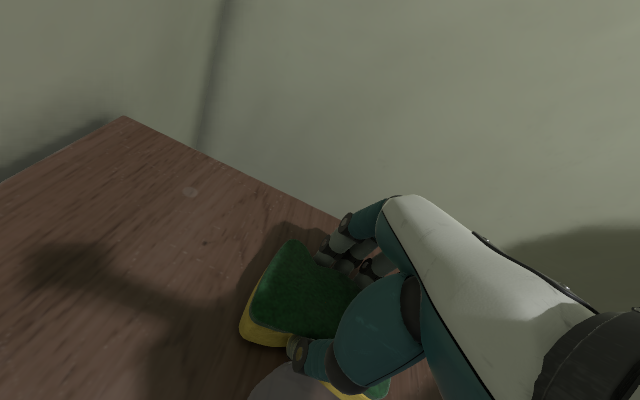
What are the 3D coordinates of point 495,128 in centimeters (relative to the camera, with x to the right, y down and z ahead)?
(25.3, -10.3, 39.8)

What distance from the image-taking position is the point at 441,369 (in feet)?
0.238

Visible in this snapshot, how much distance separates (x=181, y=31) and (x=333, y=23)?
0.179m

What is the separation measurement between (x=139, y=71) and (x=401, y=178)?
0.387m

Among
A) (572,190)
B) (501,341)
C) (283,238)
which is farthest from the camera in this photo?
(572,190)

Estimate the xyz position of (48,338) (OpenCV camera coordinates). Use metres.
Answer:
(-0.129, 0.066, 0.131)

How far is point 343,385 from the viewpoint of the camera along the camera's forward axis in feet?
0.356

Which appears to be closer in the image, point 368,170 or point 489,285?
point 489,285

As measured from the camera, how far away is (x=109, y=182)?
0.197m

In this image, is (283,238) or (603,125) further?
(603,125)

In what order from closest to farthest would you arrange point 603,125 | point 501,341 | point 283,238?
point 501,341 < point 283,238 < point 603,125

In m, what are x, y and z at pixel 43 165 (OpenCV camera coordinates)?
(-0.185, -0.023, 0.184)

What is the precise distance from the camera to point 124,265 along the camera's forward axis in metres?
0.166

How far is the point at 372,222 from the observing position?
15.2 centimetres

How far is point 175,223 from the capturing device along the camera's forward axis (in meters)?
0.199

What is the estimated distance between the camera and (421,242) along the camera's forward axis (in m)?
0.100

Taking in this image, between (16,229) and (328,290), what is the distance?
0.596 ft

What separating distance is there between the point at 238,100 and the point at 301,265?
341mm

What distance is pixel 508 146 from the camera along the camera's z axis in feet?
1.348

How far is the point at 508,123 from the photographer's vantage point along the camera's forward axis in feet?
1.281

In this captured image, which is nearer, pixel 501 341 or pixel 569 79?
pixel 501 341

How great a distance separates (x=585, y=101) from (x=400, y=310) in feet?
1.463

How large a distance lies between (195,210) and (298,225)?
0.285 feet
